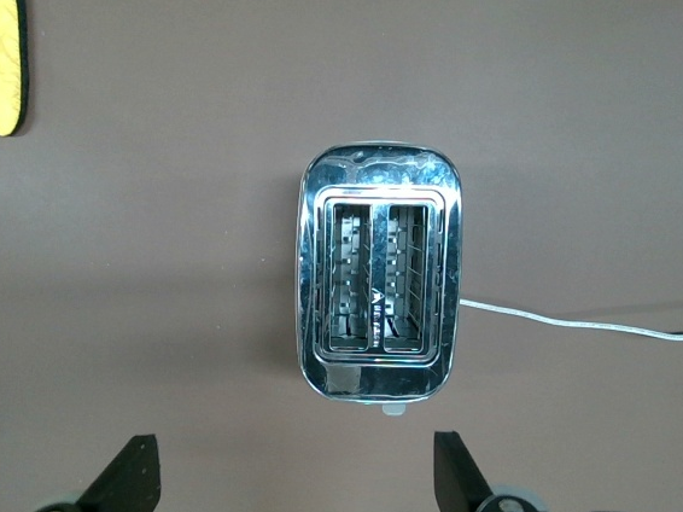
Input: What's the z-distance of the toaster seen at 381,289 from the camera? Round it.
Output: Approximately 44 centimetres.
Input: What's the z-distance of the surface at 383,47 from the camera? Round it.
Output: Approximately 60 centimetres.
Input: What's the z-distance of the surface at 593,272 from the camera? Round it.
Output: Approximately 62 centimetres.
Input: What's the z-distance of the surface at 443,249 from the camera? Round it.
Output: Approximately 44 centimetres.
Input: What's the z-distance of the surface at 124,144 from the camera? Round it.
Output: Approximately 61 centimetres.
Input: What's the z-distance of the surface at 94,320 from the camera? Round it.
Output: Approximately 63 centimetres.
